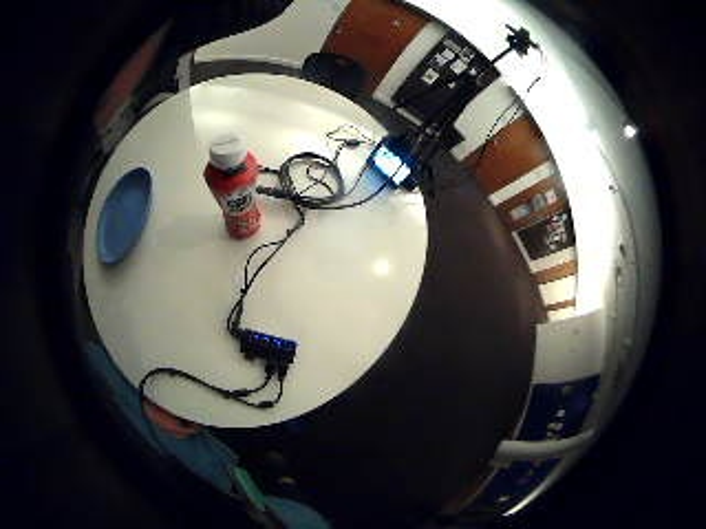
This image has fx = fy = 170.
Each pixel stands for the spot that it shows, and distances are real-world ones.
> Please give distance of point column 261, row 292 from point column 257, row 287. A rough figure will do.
Best guess: 0.01 m.
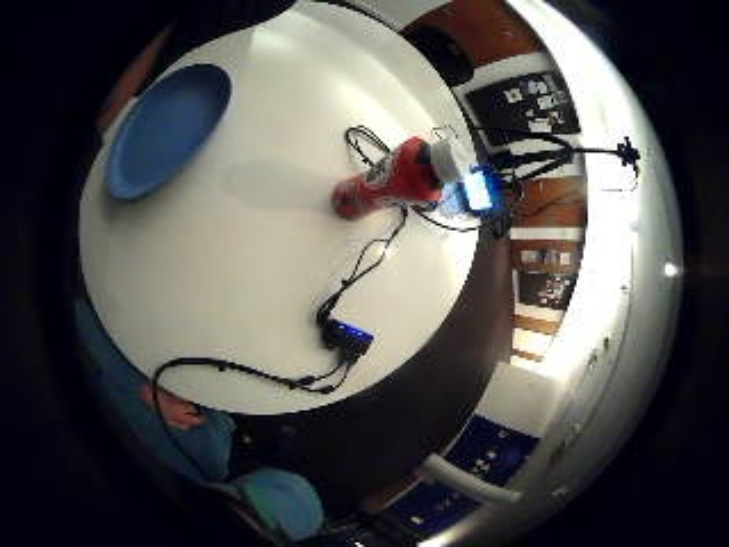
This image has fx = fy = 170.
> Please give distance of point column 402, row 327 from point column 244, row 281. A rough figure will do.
Best guess: 0.31 m.
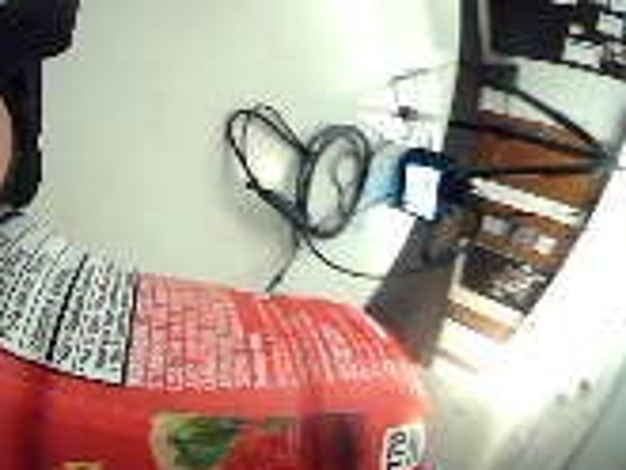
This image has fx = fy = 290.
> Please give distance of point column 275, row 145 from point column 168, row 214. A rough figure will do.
Best guess: 0.13 m.
